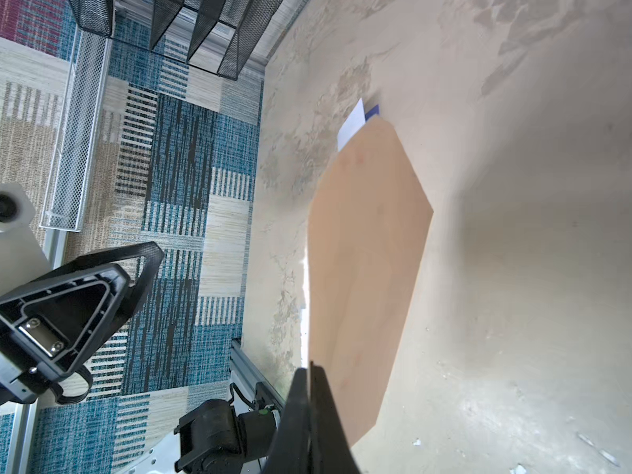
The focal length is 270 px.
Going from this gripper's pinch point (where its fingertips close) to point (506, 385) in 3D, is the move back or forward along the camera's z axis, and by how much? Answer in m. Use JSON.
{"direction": "forward", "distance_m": 0.094}

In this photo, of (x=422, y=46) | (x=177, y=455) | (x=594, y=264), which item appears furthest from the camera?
(x=177, y=455)

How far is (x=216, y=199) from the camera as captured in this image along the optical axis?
71.2 centimetres

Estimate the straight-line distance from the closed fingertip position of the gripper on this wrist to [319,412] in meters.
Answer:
0.02

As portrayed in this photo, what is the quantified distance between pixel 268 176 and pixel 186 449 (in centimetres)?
48.4

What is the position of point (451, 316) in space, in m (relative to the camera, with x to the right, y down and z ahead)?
(0.112, 0.062, 0.225)

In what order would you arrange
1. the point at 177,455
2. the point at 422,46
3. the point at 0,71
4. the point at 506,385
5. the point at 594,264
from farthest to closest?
the point at 0,71 → the point at 177,455 → the point at 422,46 → the point at 506,385 → the point at 594,264

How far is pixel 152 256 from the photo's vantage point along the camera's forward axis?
0.22m

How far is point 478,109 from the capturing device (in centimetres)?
22.3

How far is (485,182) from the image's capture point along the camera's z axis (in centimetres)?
21.2

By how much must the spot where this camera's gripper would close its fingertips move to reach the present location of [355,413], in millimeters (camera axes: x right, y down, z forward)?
(25, 41, 53)

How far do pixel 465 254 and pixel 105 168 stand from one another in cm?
71.7

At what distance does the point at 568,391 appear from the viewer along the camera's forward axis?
163 millimetres

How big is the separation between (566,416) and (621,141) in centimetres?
15.2

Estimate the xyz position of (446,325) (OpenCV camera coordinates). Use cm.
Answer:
(11.0, 7.0, 22.9)

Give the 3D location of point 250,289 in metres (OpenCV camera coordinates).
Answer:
(-0.161, 0.119, 0.646)

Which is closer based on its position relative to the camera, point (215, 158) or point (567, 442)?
point (567, 442)

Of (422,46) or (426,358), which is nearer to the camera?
(426,358)

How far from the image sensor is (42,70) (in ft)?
1.74

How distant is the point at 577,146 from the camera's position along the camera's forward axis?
0.554 feet

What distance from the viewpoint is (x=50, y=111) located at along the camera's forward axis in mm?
538

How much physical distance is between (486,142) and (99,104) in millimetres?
694

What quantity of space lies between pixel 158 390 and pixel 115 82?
687mm

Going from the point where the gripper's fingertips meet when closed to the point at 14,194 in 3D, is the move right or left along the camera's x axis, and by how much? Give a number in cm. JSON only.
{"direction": "left", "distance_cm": 22.8}

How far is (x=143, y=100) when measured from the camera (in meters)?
0.63

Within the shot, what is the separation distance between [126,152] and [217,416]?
22.32 inches

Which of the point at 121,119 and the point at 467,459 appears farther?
the point at 121,119
